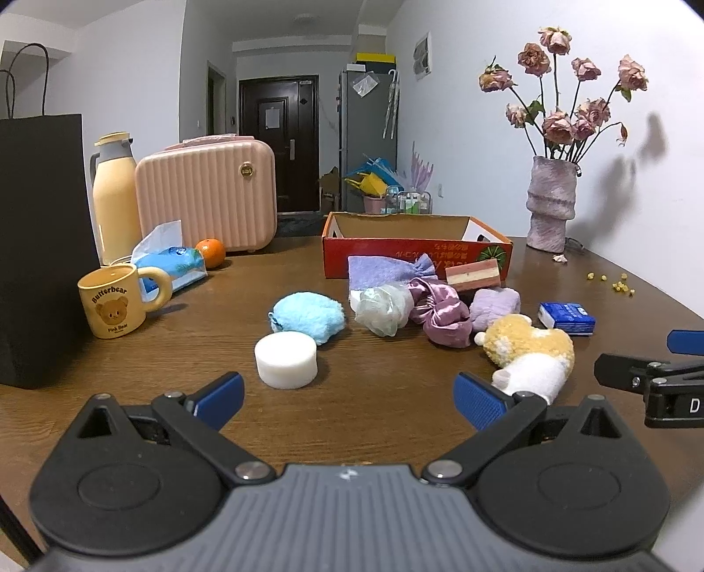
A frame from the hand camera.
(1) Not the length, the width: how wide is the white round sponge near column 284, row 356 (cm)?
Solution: Maybe 5.6 cm.
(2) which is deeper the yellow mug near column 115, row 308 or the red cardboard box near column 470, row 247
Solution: The red cardboard box sits farther back.
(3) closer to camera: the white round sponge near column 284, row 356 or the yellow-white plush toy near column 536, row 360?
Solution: It looks like the yellow-white plush toy is nearer.
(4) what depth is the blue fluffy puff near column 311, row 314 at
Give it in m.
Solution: Somewhere near 0.366 m.
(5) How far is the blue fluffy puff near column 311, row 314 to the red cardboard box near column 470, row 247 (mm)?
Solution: That's roughly 305 mm.
